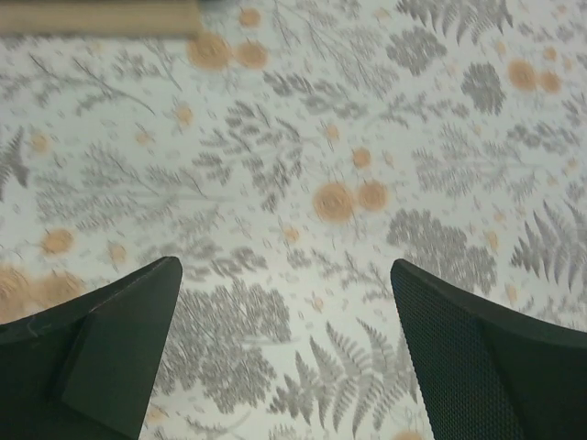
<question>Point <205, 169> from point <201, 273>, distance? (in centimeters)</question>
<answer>About 9.0 cm.</answer>
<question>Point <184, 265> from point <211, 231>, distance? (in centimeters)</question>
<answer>About 3.6 cm.</answer>
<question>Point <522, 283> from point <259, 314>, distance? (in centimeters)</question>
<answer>About 28.0 cm.</answer>
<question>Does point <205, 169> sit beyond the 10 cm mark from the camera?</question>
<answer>Yep</answer>
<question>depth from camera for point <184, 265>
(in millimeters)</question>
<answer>299 mm from the camera.</answer>
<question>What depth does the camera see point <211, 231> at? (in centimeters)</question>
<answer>Estimated at 30.8 cm.</answer>
